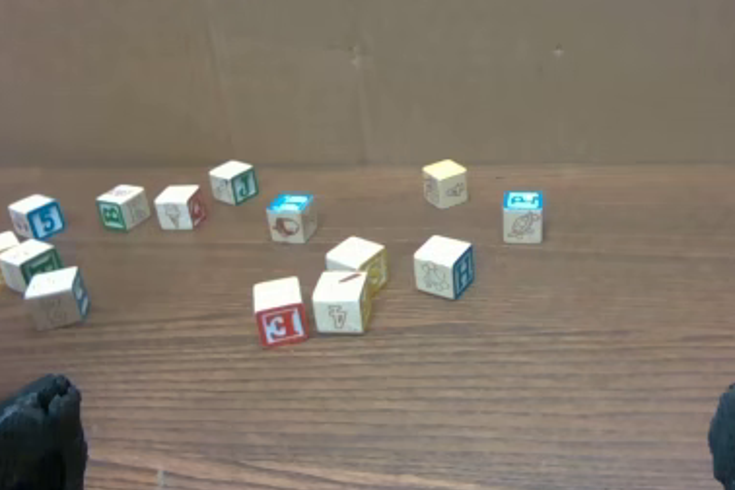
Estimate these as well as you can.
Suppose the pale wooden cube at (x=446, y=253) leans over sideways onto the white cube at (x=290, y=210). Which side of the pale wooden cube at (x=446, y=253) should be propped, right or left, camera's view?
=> left
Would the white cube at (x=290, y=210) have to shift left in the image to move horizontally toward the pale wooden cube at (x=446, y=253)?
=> no
